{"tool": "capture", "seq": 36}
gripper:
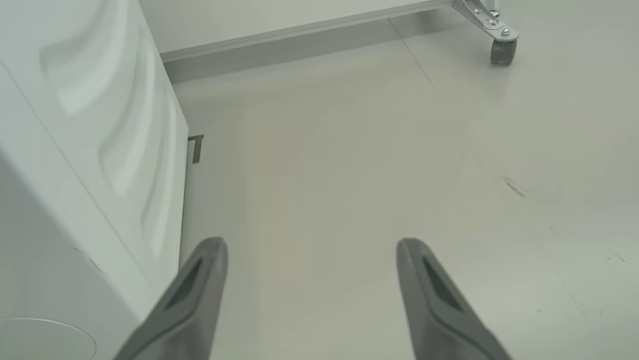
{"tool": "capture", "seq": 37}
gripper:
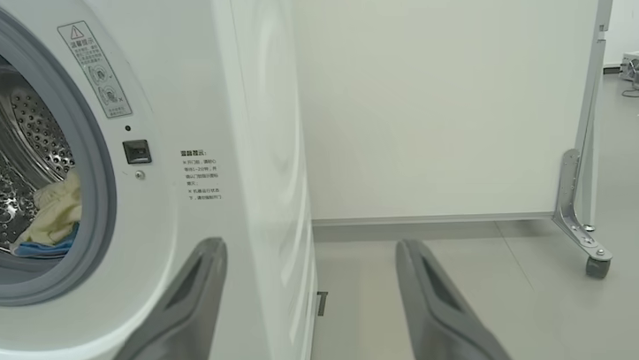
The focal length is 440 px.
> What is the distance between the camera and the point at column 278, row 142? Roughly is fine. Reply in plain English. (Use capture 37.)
Roughly 57 cm from the viewpoint.
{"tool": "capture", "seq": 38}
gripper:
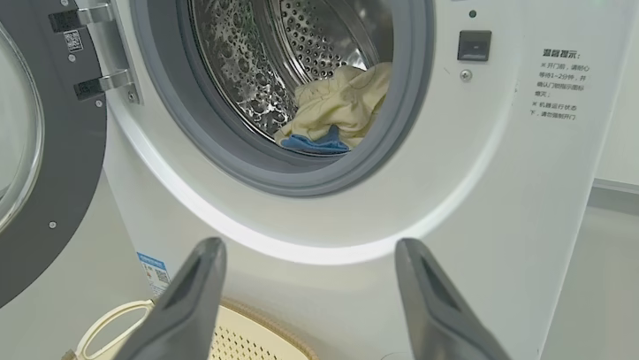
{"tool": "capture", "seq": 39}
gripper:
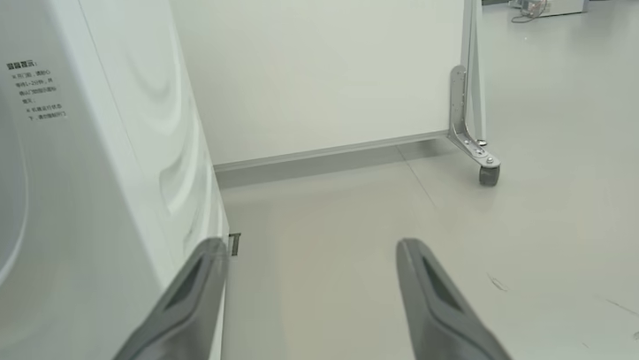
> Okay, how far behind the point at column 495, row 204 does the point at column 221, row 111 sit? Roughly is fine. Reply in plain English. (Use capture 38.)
Close to 21 cm.
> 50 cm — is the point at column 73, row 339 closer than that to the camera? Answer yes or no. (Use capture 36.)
yes
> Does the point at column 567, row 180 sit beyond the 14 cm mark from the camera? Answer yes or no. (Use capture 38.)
yes
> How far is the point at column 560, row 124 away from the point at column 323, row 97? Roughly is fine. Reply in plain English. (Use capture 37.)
Estimated: 52 cm.
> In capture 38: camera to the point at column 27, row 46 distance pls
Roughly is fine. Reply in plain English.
Around 45 cm.
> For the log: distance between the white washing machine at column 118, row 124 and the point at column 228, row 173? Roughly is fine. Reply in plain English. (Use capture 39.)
Roughly 89 cm.
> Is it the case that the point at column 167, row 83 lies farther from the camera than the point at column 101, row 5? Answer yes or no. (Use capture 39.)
yes
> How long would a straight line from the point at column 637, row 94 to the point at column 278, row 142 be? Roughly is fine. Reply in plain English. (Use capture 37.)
About 285 cm, straight-line.
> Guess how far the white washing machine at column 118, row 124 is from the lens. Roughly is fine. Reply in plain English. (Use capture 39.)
Roughly 40 cm from the viewpoint.
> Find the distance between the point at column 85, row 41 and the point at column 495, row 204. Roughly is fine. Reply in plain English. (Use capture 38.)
Around 46 cm.
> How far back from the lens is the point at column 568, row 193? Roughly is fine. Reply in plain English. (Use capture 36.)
Estimated at 59 cm.
